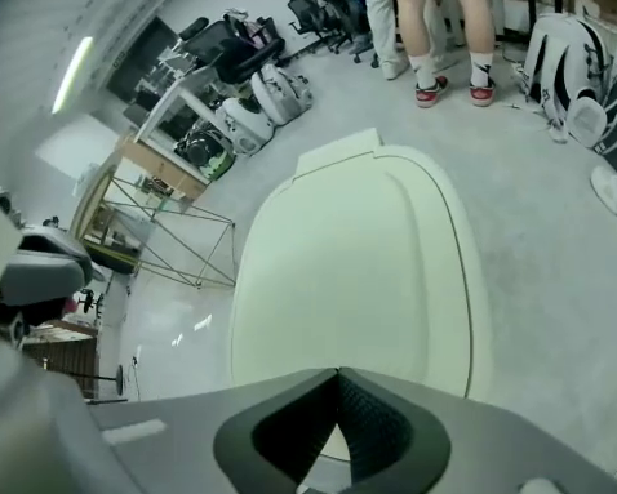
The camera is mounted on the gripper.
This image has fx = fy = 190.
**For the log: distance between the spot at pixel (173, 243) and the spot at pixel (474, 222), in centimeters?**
213.8 cm.

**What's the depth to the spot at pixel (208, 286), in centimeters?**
100.7 cm.

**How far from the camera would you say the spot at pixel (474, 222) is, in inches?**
16.8 in.

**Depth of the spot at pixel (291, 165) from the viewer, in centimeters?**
105.4 cm.

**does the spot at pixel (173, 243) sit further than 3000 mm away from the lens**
No.

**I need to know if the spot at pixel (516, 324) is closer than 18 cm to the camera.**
No.

